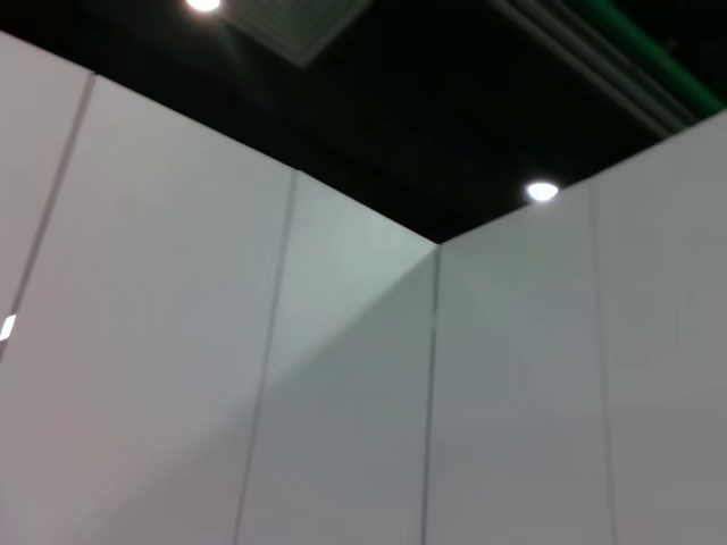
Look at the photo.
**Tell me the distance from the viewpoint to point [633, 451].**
102 cm

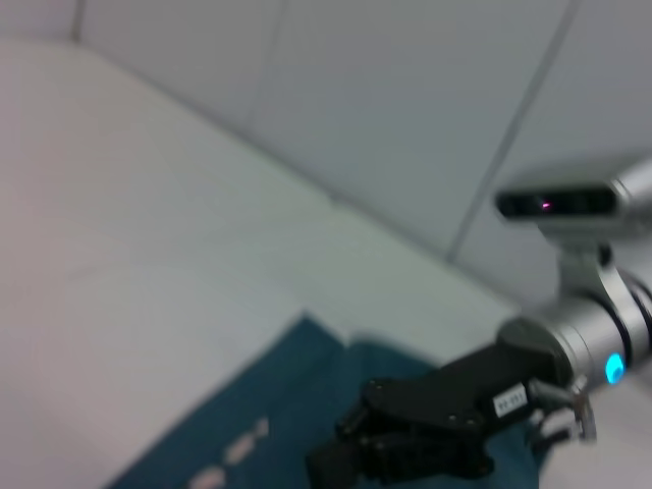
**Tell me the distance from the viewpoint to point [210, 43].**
101 cm

